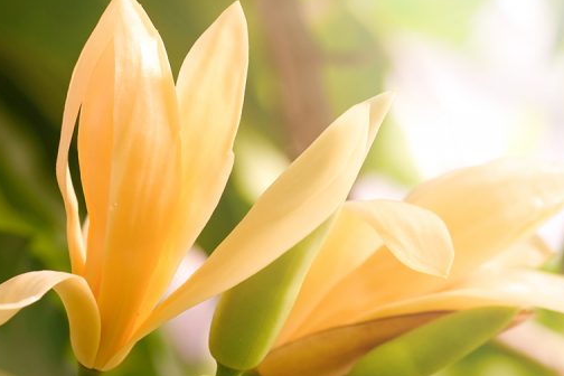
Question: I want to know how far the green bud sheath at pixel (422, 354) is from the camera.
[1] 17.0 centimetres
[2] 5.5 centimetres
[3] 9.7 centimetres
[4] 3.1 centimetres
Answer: 1

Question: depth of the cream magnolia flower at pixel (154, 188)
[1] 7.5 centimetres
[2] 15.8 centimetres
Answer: 2

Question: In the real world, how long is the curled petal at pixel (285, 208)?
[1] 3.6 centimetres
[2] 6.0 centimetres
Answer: 1

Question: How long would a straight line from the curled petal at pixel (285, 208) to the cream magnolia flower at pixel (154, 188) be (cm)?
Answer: 1.5 centimetres

